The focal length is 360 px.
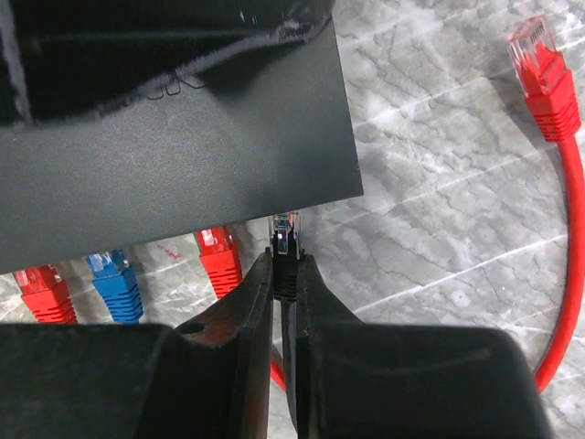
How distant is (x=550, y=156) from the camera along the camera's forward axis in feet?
0.460

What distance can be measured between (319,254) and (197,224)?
5.3 cm

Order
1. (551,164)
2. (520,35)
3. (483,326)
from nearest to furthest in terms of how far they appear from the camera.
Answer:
(520,35)
(551,164)
(483,326)

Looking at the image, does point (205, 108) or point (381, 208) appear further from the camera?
point (381, 208)

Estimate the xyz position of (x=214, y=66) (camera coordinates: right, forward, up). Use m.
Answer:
(-0.026, 0.111, 0.047)

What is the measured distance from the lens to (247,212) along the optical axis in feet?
0.411

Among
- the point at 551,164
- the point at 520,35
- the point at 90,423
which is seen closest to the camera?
the point at 90,423

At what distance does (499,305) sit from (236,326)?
5.31 inches

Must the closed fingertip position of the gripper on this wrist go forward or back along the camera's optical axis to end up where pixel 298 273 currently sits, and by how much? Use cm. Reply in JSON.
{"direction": "back", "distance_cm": 3.0}

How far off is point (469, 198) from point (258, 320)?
106mm

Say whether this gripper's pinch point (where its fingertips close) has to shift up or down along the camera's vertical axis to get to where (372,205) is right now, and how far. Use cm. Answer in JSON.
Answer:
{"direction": "up", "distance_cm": 2.3}

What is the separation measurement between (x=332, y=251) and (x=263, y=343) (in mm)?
80

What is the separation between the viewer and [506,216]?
14.8 centimetres

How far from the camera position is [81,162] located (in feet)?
0.385

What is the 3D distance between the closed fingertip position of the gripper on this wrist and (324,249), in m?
0.017

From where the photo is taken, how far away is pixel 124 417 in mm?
29

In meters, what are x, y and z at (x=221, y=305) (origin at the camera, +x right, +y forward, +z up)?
(-0.020, 0.091, -0.022)

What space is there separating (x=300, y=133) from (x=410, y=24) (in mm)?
57

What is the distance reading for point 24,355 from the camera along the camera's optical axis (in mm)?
33

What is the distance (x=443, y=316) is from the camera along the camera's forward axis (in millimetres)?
162

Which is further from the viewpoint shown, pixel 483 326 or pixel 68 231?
pixel 483 326

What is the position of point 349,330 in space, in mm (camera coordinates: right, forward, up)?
(5, 34, -11)

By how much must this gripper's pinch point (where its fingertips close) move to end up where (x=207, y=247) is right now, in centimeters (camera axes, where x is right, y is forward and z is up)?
(-3.0, -1.1, 0.7)

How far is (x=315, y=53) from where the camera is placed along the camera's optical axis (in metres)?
0.111

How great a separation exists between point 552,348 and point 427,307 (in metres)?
0.065

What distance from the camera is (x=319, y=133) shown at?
0.388ft

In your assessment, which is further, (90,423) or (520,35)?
(520,35)
